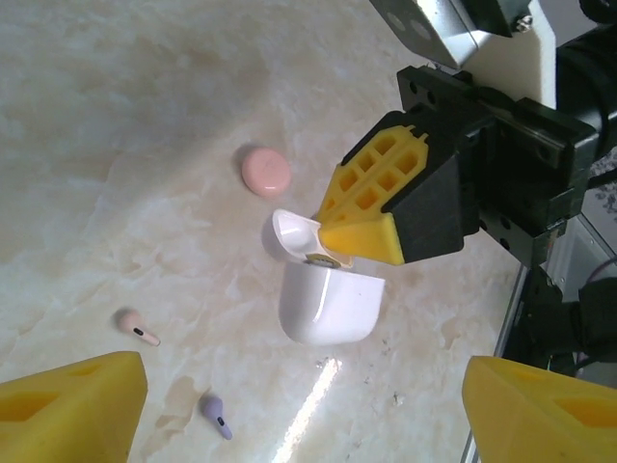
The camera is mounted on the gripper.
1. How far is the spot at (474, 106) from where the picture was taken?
I'd estimate 16.0 cm.
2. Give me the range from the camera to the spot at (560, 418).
6.1 cm or so.
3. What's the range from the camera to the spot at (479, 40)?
Approximately 13.7 cm.
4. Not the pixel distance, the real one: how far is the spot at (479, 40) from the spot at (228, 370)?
It comes to 27.8 cm.
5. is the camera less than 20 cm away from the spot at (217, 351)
no
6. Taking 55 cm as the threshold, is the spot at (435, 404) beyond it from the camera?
no
